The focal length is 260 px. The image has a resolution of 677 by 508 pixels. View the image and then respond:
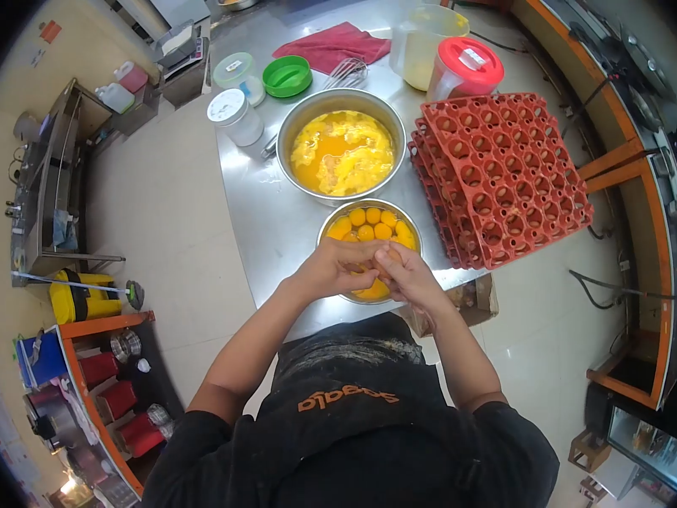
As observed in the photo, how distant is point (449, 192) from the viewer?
408 millimetres

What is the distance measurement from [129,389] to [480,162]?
2.473 m

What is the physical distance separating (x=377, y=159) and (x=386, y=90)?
26.4 cm

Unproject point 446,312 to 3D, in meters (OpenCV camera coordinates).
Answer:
(0.159, 0.086, 0.356)

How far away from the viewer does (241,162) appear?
58.1cm

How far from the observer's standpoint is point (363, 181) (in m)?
0.494

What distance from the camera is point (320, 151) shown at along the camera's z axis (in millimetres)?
508

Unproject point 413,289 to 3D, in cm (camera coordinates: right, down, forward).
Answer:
(10.7, 5.0, 36.0)

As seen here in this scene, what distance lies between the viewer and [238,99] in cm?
44.9

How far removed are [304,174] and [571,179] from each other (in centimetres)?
54.8

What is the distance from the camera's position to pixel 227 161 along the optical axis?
0.589 metres

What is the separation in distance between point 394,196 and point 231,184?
1.275 feet

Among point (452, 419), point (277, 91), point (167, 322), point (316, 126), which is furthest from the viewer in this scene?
point (167, 322)

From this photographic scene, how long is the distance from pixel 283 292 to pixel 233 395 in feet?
0.604

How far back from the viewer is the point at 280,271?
558 mm

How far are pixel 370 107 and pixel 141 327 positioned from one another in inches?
81.93

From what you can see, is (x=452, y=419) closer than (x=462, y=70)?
Yes

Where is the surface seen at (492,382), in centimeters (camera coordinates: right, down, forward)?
(24.5, 20.8, 32.8)

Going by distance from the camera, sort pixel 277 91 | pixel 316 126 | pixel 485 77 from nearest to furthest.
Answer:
pixel 485 77 < pixel 316 126 < pixel 277 91

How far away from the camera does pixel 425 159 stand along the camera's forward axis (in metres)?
0.450

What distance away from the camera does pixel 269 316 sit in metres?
0.355

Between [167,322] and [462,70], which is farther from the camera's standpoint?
[167,322]

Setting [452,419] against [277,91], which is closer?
[452,419]
